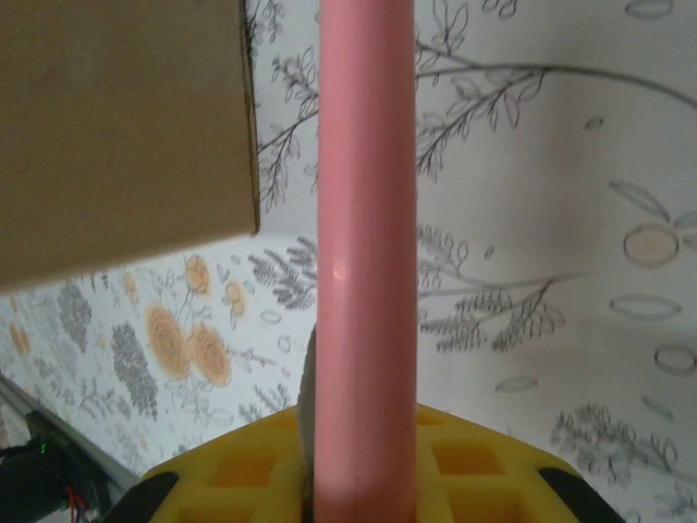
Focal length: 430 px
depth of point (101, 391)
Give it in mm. 310
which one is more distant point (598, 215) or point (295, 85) point (295, 85)
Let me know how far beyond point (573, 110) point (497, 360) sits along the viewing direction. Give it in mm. 22
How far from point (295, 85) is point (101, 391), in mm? 288
